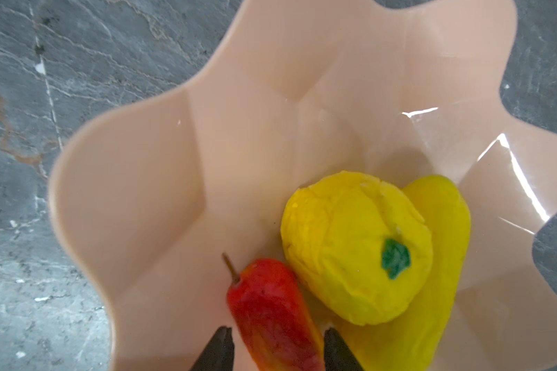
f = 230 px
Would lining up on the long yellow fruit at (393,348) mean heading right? Yep
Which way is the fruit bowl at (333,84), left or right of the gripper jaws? Right
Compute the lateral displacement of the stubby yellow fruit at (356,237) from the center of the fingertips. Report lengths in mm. Right: 32 millimeters
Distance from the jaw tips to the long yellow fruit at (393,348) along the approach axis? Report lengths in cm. Roughly 0.8 centimeters
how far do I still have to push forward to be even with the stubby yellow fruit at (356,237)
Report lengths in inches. Roughly 0.8 inches
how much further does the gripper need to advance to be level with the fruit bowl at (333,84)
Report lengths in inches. Roughly 2.6 inches
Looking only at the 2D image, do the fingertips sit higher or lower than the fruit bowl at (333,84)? Lower
